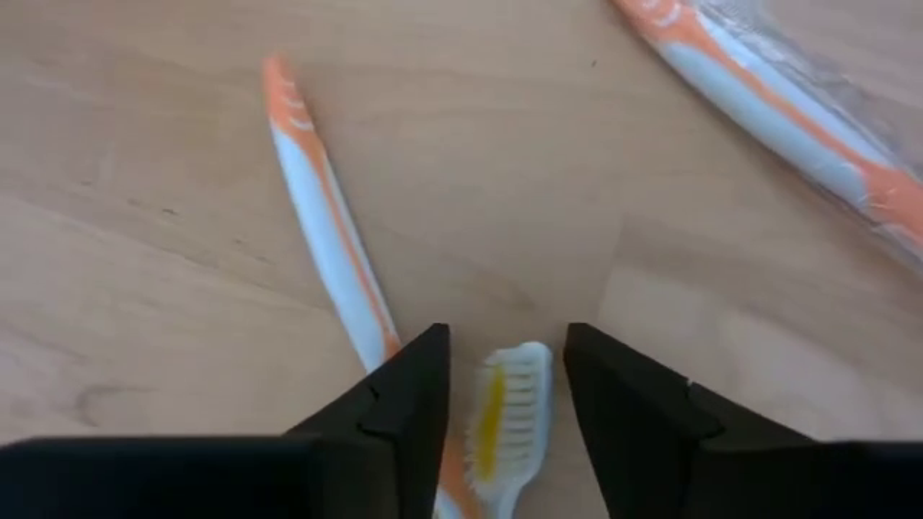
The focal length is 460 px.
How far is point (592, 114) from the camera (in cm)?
10.5
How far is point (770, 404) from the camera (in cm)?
9.8
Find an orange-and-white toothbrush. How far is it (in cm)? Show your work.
Location: (834, 150)
Opposite edges: (760, 138), (799, 87)
Apparent size = sqrt((799 - 760)^2 + (138 - 87)^2) = 64 px
Actual size ≈ 1.3 cm
Distance from the camera = focal length * actual size / apparent size = 460 * 1.3 / 64 = 9.3 cm
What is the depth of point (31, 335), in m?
0.107
